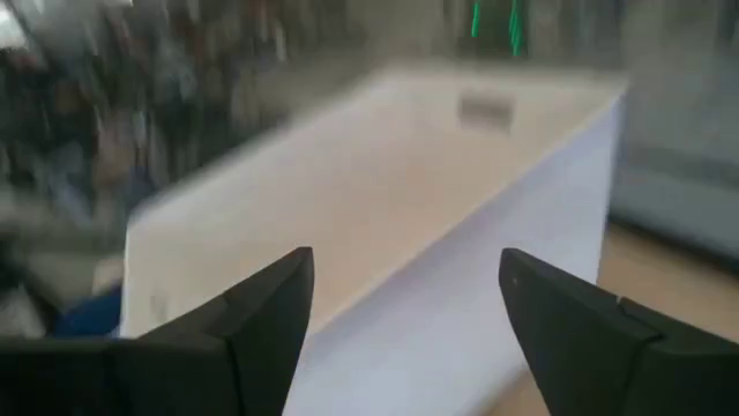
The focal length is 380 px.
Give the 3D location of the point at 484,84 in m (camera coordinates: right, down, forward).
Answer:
(0.121, -0.130, 0.391)

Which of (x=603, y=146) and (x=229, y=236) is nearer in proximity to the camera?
(x=603, y=146)

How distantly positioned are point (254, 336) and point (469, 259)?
181mm

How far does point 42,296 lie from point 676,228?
36.11 inches

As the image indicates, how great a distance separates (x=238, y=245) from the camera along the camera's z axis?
38.2cm

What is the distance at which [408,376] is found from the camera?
25.0 cm

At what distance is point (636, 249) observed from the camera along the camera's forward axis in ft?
1.30

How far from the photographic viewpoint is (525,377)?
1.094 feet

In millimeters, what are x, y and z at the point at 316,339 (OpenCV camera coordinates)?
(-26, 65, 186)

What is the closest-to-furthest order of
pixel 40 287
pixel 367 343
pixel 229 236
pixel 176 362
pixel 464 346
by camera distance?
pixel 176 362 < pixel 367 343 < pixel 464 346 < pixel 229 236 < pixel 40 287

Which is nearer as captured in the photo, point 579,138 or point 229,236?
point 579,138

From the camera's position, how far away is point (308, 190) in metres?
0.42

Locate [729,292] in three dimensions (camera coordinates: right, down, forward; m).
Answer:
(0.322, 0.075, 0.331)

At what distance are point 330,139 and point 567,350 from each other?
398 mm

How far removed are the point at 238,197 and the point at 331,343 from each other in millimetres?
257

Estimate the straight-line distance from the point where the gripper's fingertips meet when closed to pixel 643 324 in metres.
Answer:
0.06

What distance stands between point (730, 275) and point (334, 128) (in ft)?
1.38

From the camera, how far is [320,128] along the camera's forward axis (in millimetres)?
447

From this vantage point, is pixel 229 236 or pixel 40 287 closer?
pixel 229 236

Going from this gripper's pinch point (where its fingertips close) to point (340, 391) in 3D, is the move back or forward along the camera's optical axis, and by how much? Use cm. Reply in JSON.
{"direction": "forward", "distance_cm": 10.7}

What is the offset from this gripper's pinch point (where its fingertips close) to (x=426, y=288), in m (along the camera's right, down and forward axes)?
(0.023, 0.028, 0.110)

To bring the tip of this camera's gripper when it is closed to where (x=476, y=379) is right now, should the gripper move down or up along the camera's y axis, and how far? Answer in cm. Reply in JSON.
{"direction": "down", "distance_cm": 12.6}

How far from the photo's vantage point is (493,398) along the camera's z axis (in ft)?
1.08

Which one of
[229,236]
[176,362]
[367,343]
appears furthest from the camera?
[229,236]

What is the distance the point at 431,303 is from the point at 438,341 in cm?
4.2

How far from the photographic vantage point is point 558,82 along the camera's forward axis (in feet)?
1.02

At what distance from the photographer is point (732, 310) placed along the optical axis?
320mm
